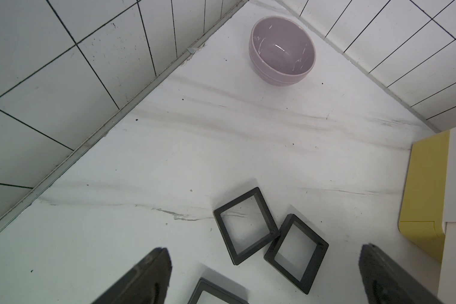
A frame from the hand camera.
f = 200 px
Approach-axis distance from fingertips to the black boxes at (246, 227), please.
0.138 m
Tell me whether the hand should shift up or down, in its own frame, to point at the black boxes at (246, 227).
Down
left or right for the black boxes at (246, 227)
Left
